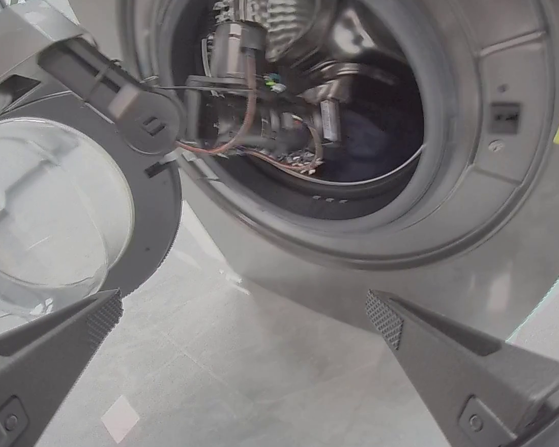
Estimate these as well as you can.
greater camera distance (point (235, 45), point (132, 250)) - point (132, 250)
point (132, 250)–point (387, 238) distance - 15.1 in
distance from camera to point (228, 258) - 25.3 in
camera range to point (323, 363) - 20.4 in
